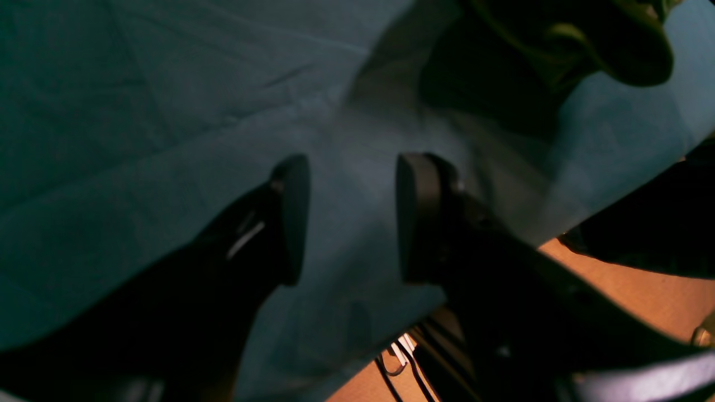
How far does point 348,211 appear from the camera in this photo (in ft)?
0.653

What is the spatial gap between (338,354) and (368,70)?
18.8cm

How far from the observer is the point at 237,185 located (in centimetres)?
18.5

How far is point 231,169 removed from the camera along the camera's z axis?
18.5 cm

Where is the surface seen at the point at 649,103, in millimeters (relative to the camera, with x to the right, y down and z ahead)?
(241, -86, 252)

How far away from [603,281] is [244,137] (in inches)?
59.19

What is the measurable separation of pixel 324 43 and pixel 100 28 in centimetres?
13.0

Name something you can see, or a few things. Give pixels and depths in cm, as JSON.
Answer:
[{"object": "t-shirt", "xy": [614, 39], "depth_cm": 18.1}]

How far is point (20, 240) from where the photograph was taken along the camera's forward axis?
0.163 m

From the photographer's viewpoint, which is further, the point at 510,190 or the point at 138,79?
the point at 510,190

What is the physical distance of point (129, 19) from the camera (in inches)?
6.91

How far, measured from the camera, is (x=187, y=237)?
180 mm

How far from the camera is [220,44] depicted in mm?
185

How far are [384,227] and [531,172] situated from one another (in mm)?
122

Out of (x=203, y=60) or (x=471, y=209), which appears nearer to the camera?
(x=471, y=209)

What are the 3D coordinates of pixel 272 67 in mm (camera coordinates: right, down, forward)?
(-57, -86, 191)

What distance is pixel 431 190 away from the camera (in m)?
0.085
